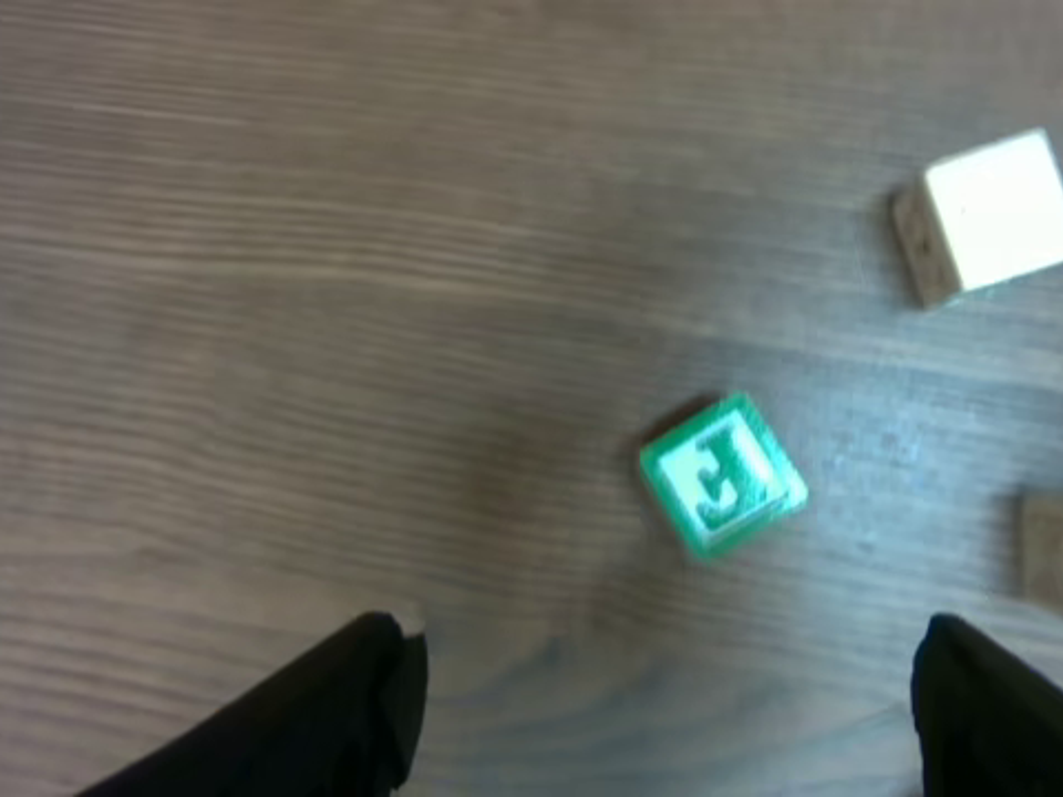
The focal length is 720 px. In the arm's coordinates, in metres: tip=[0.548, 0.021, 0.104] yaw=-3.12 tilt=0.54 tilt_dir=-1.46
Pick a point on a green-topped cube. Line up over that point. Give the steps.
Green-topped cube: at (725, 483)
Spot straight below the gripper: (659, 554)
Gap right in the image ~ 0.016 m
Gap up in the image ~ 0.021 m
Image right, in the arm's axes = (cos(yaw), sin(yaw)) = (cos(-3.12), sin(-3.12)) = (-1.000, -0.022)
Image up, in the arm's axes = (-sin(yaw), cos(yaw)) = (0.022, -1.000)
Move = gap right * image right + gap up * image up = 0.016 * (-1.000, -0.022) + 0.021 * (0.022, -1.000) = (-0.016, -0.021) m
Goal = tip + move = (0.548, 0.021) + (-0.016, -0.021) = (0.532, 0.000) m
Length of the move = sqrt((-0.016)**2 + (-0.021)**2) = 0.026 m
Lined up already (within 0.02 m)? 0.026 >= 0.02, so no
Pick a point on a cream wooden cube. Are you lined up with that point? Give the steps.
Cream wooden cube: at (986, 222)
Spot straight below the gripper: (659, 554)
Gap right in the image ~ 0.077 m
Gap up in the image ~ 0.082 m
Image right, in the arm's axes = (cos(yaw), sin(yaw)) = (cos(-3.12), sin(-3.12)) = (-1.000, -0.022)
Image up, in the arm's axes = (-sin(yaw), cos(yaw)) = (0.022, -1.000)
Move = gap right * image right + gap up * image up = 0.077 * (-1.000, -0.022) + 0.082 * (0.022, -1.000) = (-0.075, -0.084) m
Goal = tip + move = (0.548, 0.021) + (-0.075, -0.084) = (0.473, -0.063) m
Length of the move = sqrt((-0.075)**2 + (-0.084)**2) = 0.113 m
Lined up (within 0.02 m)? 0.113 >= 0.02, so no
